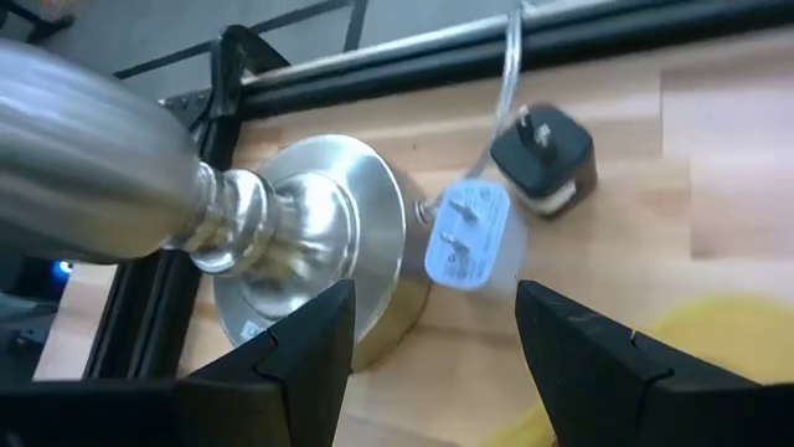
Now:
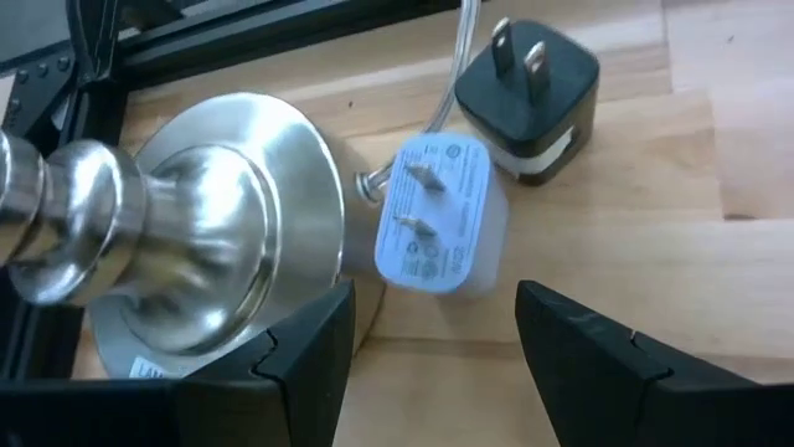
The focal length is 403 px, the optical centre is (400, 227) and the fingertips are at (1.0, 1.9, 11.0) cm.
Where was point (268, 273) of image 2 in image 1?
[347, 270]
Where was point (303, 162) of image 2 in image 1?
[377, 191]
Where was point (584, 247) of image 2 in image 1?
[583, 268]
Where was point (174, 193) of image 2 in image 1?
[293, 206]
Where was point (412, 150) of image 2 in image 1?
[456, 190]
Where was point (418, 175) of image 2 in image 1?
[458, 208]
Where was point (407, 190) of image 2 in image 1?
[450, 218]
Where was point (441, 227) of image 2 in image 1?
[472, 245]
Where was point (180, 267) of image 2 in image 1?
[291, 260]
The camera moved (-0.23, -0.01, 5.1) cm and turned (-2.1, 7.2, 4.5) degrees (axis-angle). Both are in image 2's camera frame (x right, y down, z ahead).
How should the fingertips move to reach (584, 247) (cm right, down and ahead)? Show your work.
Match in image 1: (583, 268)
Lens distortion: small
Corrected for the turn = (583, 268) rotated by (2.1, -7.2, -4.5) degrees = (527, 240)
Parallax in x = 527 − 584 = -57 px
Pixels from centre = 527 − 400 = 127 px
Depth = (focal length × move right − pixels from centre × move ahead) / parallax = (403 × (-0.23) − 127 × 5.1) / (-57) = (-92.69 − 647.7) / (-57) = -740.39 / (-57) = 13.0 cm
Right of the camera = (x − centre x) × depth / focal length = (584 − 400) × 13.0 / 403 = 5.9 cm
Down from the camera = (y − centre y) × depth / focal length = (247 − 227) × 13.0 / 403 = 0.6 cm
Offset = (right, down, depth) − fingertips = (5.9, 0.6, 13.0) − (1.0, 1.9, 11.0) = (4.9, -1.3, 2.0) cm
Is that point where the fingertips would close? no
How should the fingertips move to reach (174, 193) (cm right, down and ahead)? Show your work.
Match in image 1: (293, 206)
Lens distortion: small
Corrected for the turn = (293, 206) rotated by (2.1, -7.2, -4.5) degrees = (234, 201)
Parallax in x = 234 − 174 = 60 px
Pixels from centre = 234 − 400 = -166 px
Depth = (focal length × move right − pixels from centre × move ahead) / parallax = (403 × (-0.23) − (-166) × 5.1) / 60 = (-92.69 − (-846.6)) / 60 = 753.91 / 60 = 12.6 cm
Right of the camera = (x − centre x) × depth / focal length = (174 − 400) × 12.6 / 403 = -7.1 cm
Down from the camera = (y − centre y) × depth / focal length = (193 − 227) × 12.6 / 403 = -1.1 cm
Offset = (right, down, depth) − fingertips = (-7.1, -1.1, 12.6) − (1.0, 1.9, 11.0) = (-8.1, -3.0, 1.6) cm
Is that point where the fingertips would close? no
